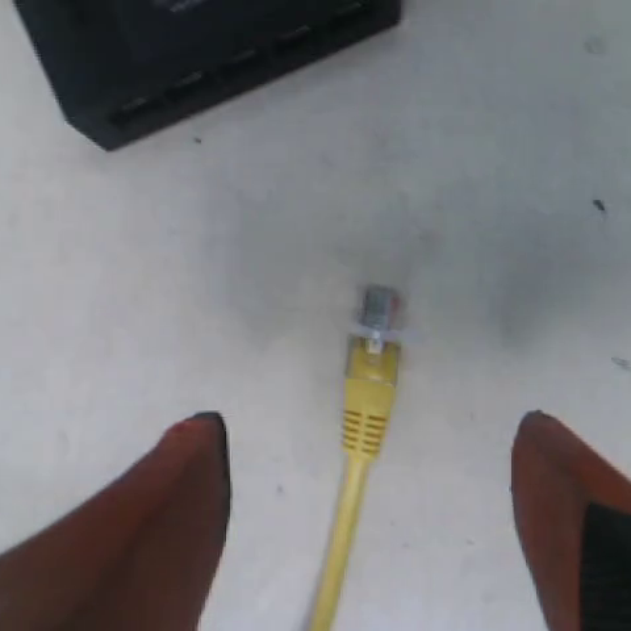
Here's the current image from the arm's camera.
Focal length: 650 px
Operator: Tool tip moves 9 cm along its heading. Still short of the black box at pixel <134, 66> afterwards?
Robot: no
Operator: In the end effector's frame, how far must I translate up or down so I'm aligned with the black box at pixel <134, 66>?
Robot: up by 6.7 cm
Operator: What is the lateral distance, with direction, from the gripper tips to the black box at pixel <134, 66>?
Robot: left by 5.3 cm
